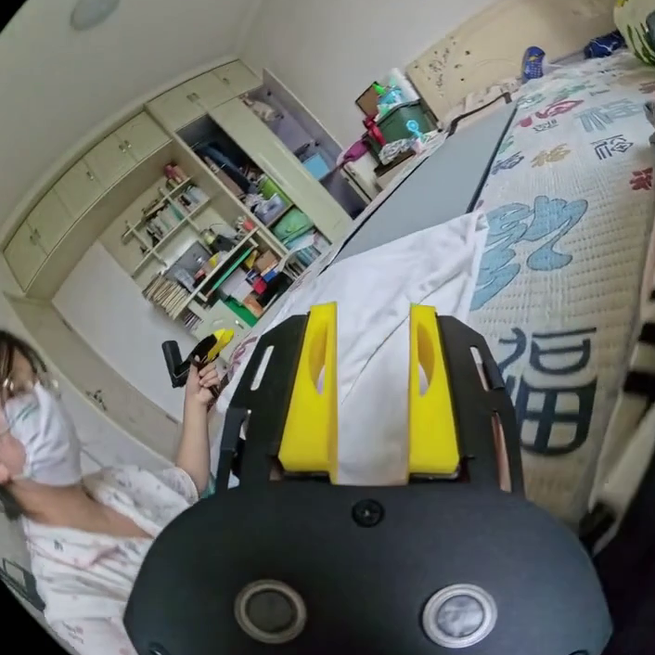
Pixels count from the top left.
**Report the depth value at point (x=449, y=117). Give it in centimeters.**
181.8 centimeters

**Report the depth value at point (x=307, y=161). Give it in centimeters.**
381.7 centimeters

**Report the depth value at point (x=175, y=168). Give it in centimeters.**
339.5 centimeters

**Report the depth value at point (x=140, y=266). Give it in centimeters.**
337.7 centimeters

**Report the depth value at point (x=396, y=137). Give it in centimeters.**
243.3 centimeters

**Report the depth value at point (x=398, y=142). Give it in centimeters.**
235.5 centimeters

